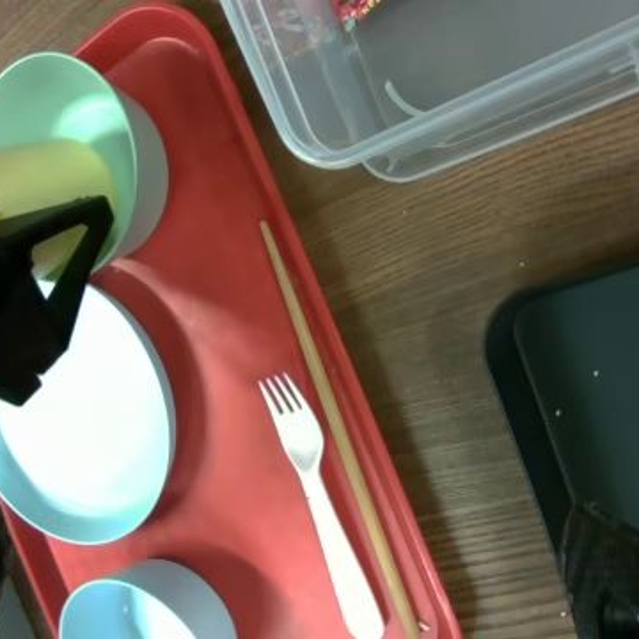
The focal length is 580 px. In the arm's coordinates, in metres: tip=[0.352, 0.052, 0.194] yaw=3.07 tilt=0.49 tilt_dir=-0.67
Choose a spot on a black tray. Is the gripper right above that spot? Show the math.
Black tray: at (638, 343)
Going straight down, the gripper lands at: (454, 329)
Gap right in the image ≈ 0.076 m
Gap up in the image ≈ 0.000 m
Image right, in the arm's axes = (cos(yaw), sin(yaw)) = (cos(3.07), sin(3.07)) = (-0.997, 0.072)
Image up, in the arm's axes = (-sin(yaw), cos(yaw)) = (-0.072, -0.997)
Move = gap right × image right + gap up × image up = 0.076 × (-0.997, 0.072) + 0.000 × (-0.072, -0.997) = (-0.076, 0.005) m
Target = tip + move = (0.352, 0.052) + (-0.076, 0.005) = (0.276, 0.057) m
Length of the move = √((-0.076)² + 0.005²) = 0.076 m
Lined up (within 0.02 m)? 0.076 ≥ 0.02, so no
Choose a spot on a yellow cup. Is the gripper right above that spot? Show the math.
Yellow cup: at (34, 176)
Going straight down, the gripper lands at: (454, 329)
Gap right in the image ≈ -0.191 m
Gap up in the image ≈ 0.072 m
Image right, in the arm's axes = (cos(yaw), sin(yaw)) = (cos(3.07), sin(3.07)) = (-0.997, 0.072)
Image up, in the arm's axes = (-sin(yaw), cos(yaw)) = (-0.072, -0.997)
Move = gap right × image right + gap up × image up = -0.191 × (-0.997, 0.072) + 0.072 × (-0.072, -0.997) = (0.185, -0.086) m
Target = tip + move = (0.352, 0.052) + (0.185, -0.086) = (0.537, -0.034) m
Length of the move = √(0.185² + (-0.086)²) = 0.204 m
Lined up (within 0.02 m)? 0.204 ≥ 0.02, so no
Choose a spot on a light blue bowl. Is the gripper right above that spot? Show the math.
Light blue bowl: at (176, 611)
Going straight down, the gripper lands at: (454, 329)
Gap right in the image ≈ -0.141 m
Gap up in the image ≈ -0.171 m
Image right, in the arm's axes = (cos(yaw), sin(yaw)) = (cos(3.07), sin(3.07)) = (-0.997, 0.072)
Image up, in the arm's axes = (-sin(yaw), cos(yaw)) = (-0.072, -0.997)
Move = gap right × image right + gap up × image up = -0.141 × (-0.997, 0.072) + (-0.171) × (-0.072, -0.997) = (0.153, 0.160) m
Target = tip + move = (0.352, 0.052) + (0.153, 0.160) = (0.505, 0.212) m
Length of the move = √(0.153² + 0.160²) = 0.221 m
Lined up (within 0.02 m)? 0.221 ≥ 0.02, so no
